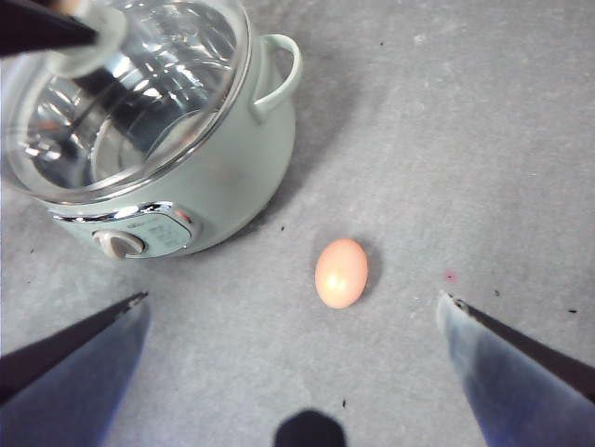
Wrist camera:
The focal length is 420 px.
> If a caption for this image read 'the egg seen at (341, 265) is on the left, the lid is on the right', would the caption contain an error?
Yes.
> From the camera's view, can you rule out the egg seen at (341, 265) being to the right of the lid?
No.
